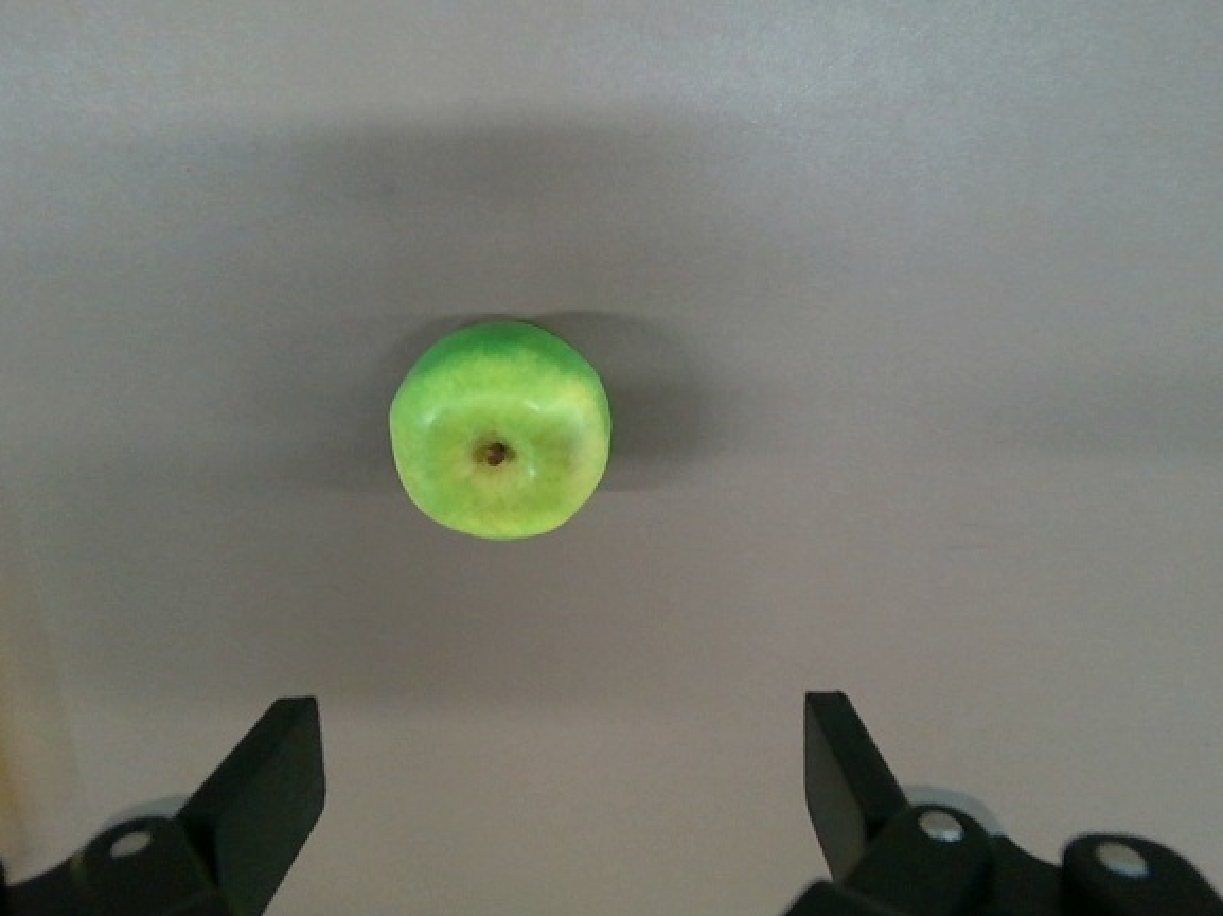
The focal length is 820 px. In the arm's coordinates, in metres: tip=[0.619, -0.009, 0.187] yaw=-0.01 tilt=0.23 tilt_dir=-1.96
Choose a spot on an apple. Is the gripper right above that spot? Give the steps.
Apple: pixel (501, 423)
Spot straight below the gripper: (625, 406)
Gap right in the image ~ -0.038 m
Gap up in the image ~ 0.015 m (measured parallel to the ground, though from here the point appears below the landing spot)
Image right, in the arm's axes = (cos(yaw), sin(yaw)) = (cos(-0.01), sin(-0.01)) = (1.000, -0.010)
Image up, in the arm's axes = (-sin(yaw), cos(yaw)) = (0.010, 1.000)
Move = gap right * image right + gap up * image up = -0.038 * (1.000, -0.010) + 0.015 * (0.010, 1.000) = (-0.038, 0.015) m
Goal = tip + move = (0.619, -0.009) + (-0.038, 0.015) = (0.581, 0.006) m
Distance to move = sqrt((-0.038)**2 + 0.015**2) = 0.041 m
Lined up (within 0.02 m)? 0.041 >= 0.02, so no
